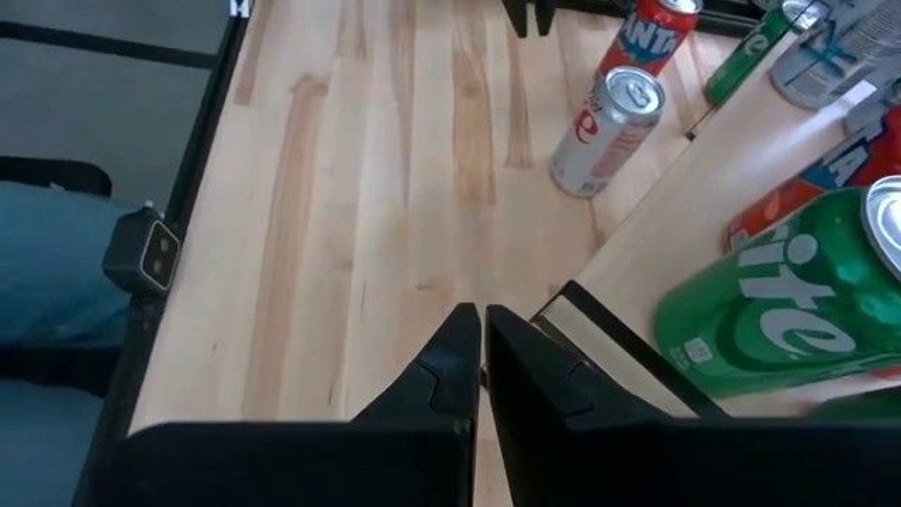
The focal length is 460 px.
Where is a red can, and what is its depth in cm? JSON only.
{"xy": [662, 21], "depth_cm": 45.7}
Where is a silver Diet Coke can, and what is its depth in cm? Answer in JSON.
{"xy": [617, 119], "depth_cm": 37.8}
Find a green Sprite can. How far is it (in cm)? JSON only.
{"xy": [780, 318], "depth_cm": 17.7}
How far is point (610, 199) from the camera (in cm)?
48.3
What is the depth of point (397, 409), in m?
0.061
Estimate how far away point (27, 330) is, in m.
0.513
